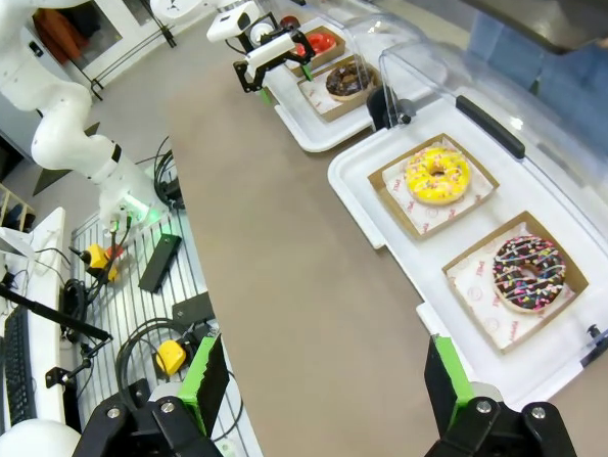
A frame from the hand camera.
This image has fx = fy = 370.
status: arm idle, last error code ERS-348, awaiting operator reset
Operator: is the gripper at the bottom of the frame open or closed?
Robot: Wide open
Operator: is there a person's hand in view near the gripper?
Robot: No, there's no hand in view near the gripper.
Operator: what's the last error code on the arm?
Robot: The last error code is ERS-348.
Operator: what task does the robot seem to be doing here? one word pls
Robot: Packing
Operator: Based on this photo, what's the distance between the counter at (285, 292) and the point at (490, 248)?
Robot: ~287 millimetres.
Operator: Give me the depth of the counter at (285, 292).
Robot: ~522 millimetres.
